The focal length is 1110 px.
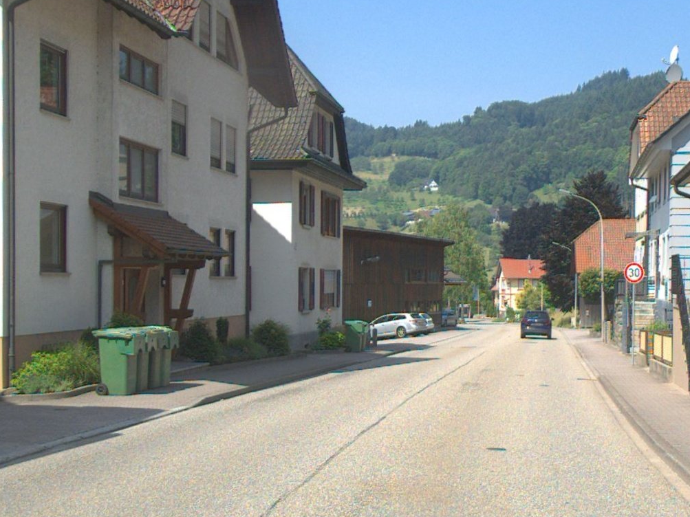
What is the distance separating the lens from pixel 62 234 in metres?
21.9

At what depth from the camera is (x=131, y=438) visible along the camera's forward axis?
13982mm

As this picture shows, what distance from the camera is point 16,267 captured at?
19819 millimetres

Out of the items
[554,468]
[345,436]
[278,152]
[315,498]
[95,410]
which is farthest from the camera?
[278,152]

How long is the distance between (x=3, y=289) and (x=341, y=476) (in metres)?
10.9

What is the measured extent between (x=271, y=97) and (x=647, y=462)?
24308 mm

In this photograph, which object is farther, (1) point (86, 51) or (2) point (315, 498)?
(1) point (86, 51)

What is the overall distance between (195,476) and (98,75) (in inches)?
567

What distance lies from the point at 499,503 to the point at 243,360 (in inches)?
812

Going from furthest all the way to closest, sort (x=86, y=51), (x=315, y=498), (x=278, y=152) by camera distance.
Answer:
(x=278, y=152)
(x=86, y=51)
(x=315, y=498)

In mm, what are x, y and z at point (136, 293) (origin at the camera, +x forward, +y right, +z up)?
(25926, -4746, -765)

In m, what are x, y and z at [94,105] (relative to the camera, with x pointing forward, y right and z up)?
(23.07, -5.03, 2.94)

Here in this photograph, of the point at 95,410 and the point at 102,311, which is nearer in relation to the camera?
the point at 95,410

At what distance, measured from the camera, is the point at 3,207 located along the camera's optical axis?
19.5m

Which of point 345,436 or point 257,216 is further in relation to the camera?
point 257,216

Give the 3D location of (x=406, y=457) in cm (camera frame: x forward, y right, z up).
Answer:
(1175, 66, -202)

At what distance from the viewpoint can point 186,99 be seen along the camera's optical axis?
28.3 m

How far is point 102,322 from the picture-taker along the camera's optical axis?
75.9 feet

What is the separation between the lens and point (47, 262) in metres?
23.5

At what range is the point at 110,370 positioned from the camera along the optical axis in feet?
63.1

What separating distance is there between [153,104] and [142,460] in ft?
49.0

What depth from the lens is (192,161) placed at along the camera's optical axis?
2886 centimetres

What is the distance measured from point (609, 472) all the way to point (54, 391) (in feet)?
36.2
